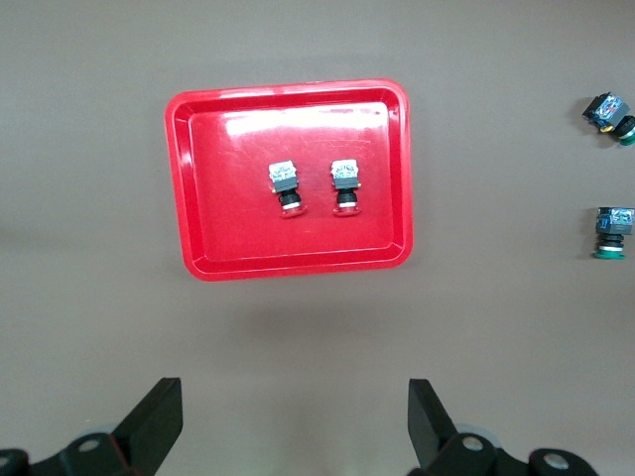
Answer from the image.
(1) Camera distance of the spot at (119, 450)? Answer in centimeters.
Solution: 10.3
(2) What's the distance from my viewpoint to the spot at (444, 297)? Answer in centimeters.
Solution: 60.1
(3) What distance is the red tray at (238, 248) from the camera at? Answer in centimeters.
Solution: 57.6
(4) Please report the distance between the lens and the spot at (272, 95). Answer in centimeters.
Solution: 51.4
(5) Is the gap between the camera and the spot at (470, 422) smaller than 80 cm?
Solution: yep
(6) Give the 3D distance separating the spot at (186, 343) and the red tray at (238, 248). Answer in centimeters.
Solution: 17.5
